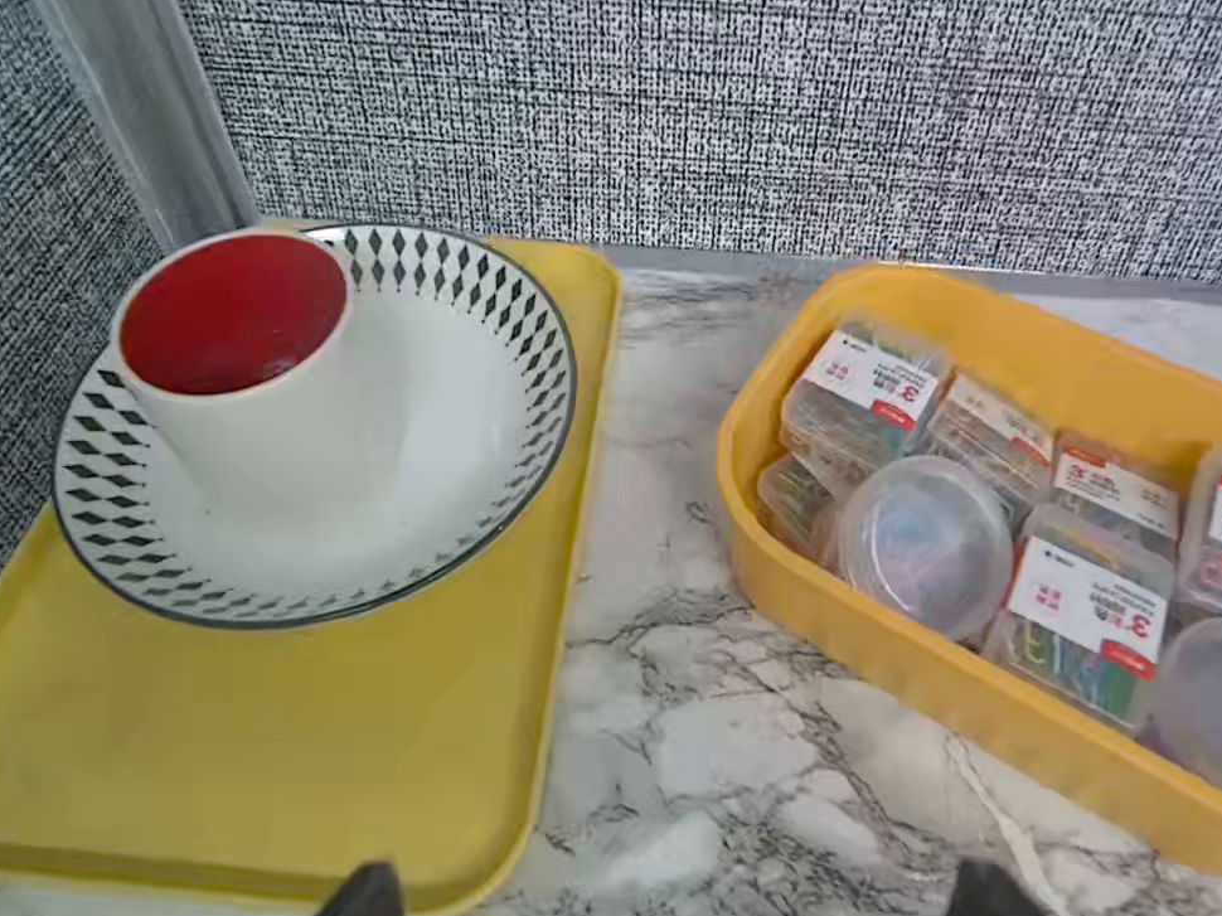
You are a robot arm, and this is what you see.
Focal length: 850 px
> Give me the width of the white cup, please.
2.9 inches
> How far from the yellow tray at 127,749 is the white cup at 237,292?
6.1 inches
